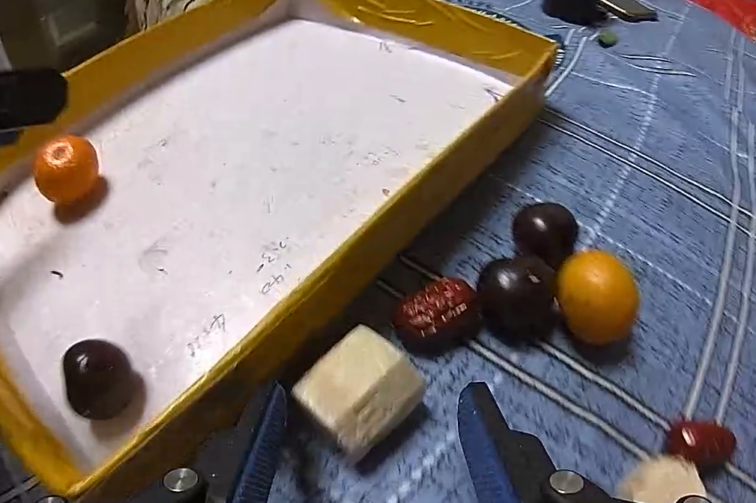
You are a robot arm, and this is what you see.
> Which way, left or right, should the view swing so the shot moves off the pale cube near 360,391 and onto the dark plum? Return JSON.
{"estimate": "left"}
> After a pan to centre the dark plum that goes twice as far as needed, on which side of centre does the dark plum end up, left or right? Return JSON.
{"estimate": "right"}
